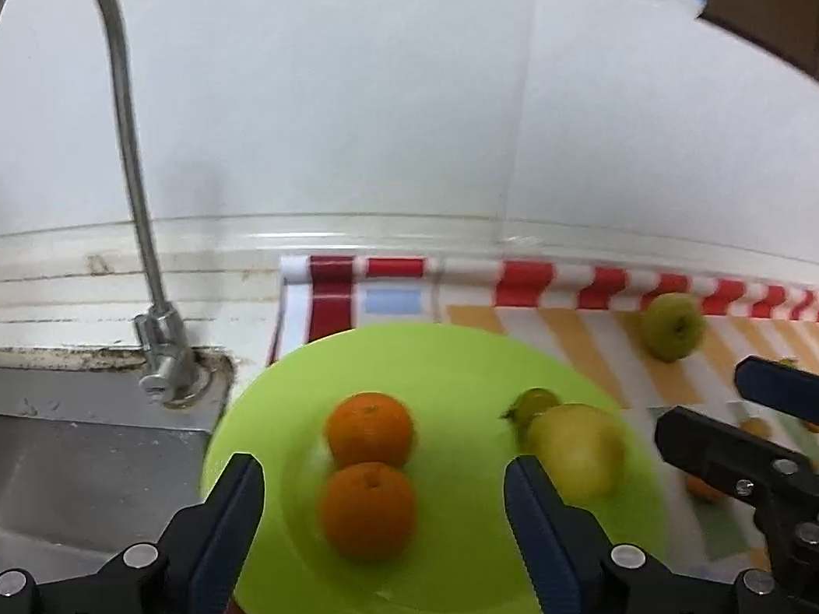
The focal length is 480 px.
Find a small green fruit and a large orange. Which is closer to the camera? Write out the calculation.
Small green fruit: pixel (672, 323), depth ≈ 29.4 cm
Large orange: pixel (370, 499), depth ≈ 17.4 cm
Depths: 17.4 < 29.4
Closer to the camera: large orange
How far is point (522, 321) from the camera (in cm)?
34.0
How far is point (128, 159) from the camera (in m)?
0.19
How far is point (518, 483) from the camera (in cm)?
10.6
